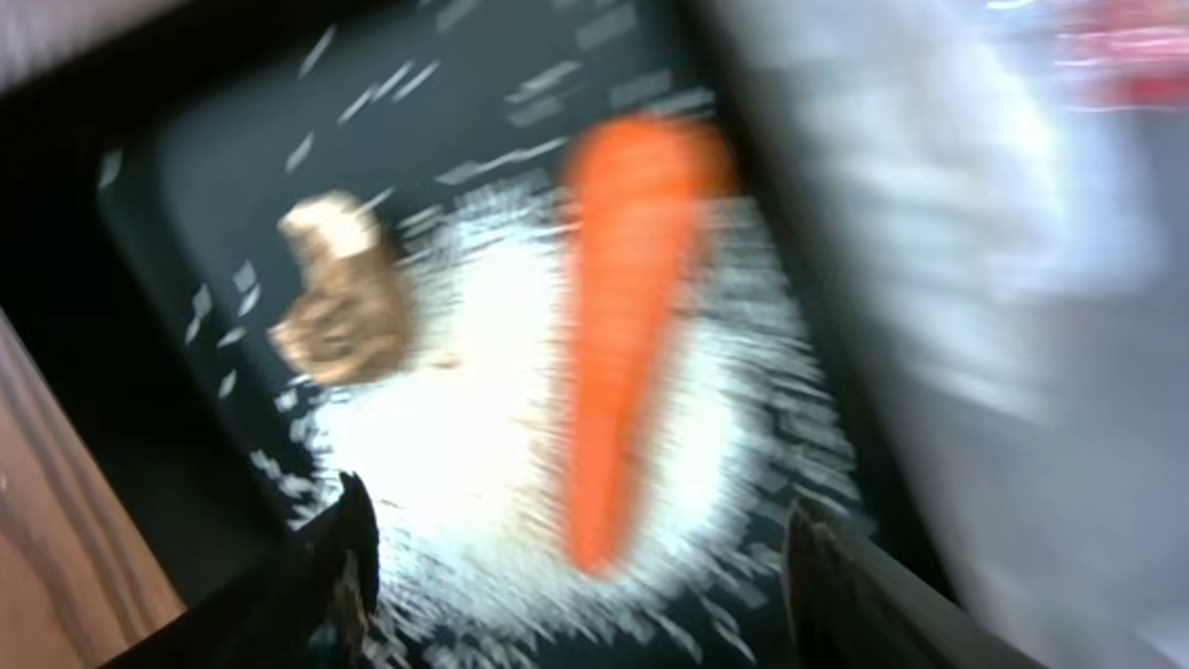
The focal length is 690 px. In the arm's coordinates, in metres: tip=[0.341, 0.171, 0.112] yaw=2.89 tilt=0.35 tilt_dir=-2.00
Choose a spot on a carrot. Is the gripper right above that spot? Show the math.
Carrot: pixel (647, 163)
Going straight down, the gripper lands at: (558, 373)
Error right in the picture ≈ 0.021 m
Error up in the picture ≈ 0.057 m
Picture right, in the arm's axes = (cos(yaw), sin(yaw)) = (cos(2.89), sin(2.89)) = (-0.969, 0.249)
Picture up, in the arm's axes = (-sin(yaw), cos(yaw)) = (-0.249, -0.969)
Move = error right × picture right + error up × picture up = 0.021 × (-0.969, 0.249) + 0.057 × (-0.249, -0.969) = (-0.035, -0.050) m
New position = tip + move = (0.341, 0.171) + (-0.035, -0.050) = (0.306, 0.121) m
Length of the move = √((-0.035)² + (-0.050)²) = 0.061 m
Lined up (within 0.02 m)? 0.061 ≥ 0.02, so no
